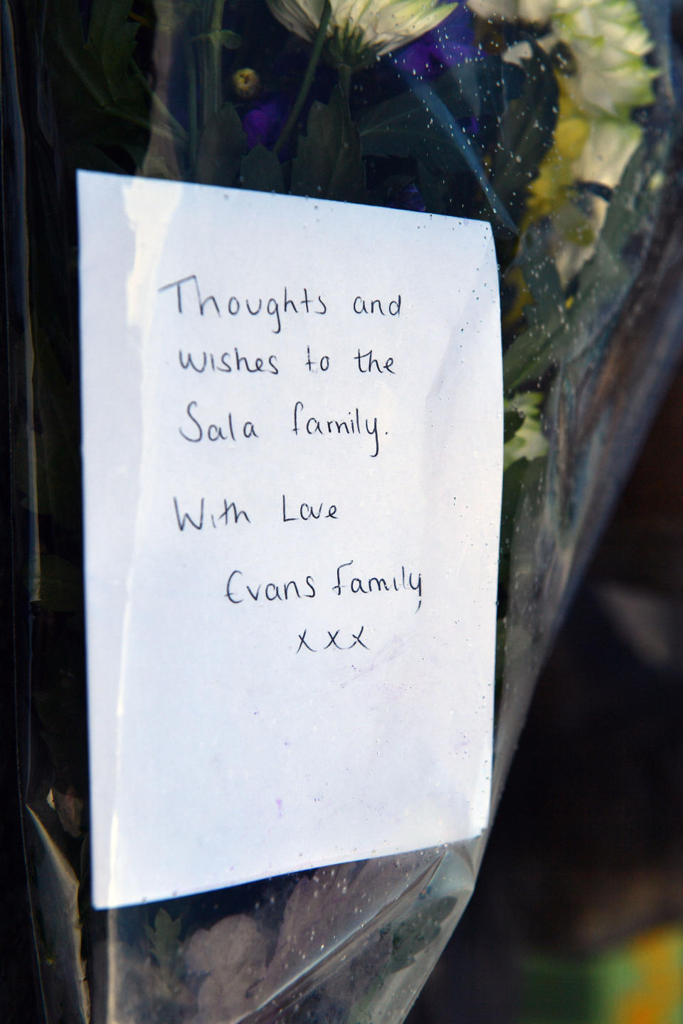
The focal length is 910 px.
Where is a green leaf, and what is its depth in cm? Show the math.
Location: (593, 277)
Edge pixels: (511, 390), (666, 139)
Size in the image = sqrt((666 - 511)^2 + (390 - 139)^2) = 295 px
Physical size: about 7.1 cm
Depth = focal length * physical size / size in the image = 910 * 7.1 / 295 = 21.9 cm
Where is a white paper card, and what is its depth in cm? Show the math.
Location: (282, 530)
Edge pixels: (277, 874), (288, 198)
Size in the image = sqrt((288 - 277)^2 + (874 - 198)^2) = 676 px
Physical size: about 12.3 cm
Depth = focal length * physical size / size in the image = 910 * 12.3 / 676 = 16.6 cm
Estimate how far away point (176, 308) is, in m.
0.156
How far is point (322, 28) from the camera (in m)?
0.167
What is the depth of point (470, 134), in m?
0.184
